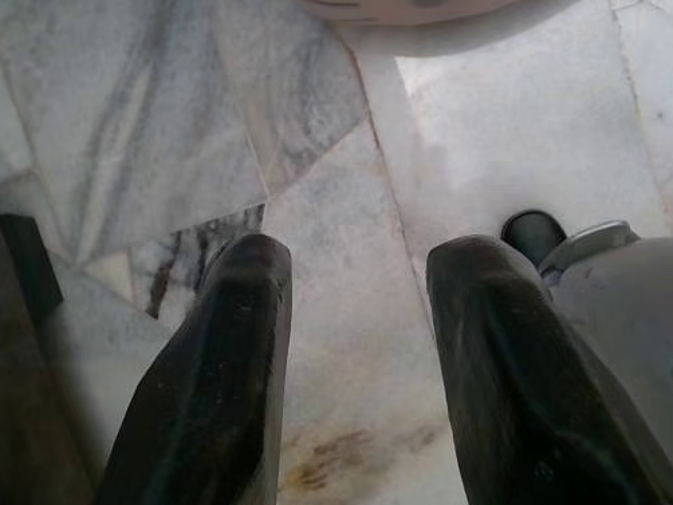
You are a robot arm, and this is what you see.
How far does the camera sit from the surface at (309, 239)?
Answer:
around 647 mm
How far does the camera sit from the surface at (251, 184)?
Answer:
around 648 mm
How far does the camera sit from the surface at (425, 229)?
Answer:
around 622 mm
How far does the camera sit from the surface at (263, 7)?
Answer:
around 611 mm
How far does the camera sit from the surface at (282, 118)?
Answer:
around 628 mm
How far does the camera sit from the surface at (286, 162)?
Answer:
around 636 mm
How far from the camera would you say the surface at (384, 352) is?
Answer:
around 656 mm
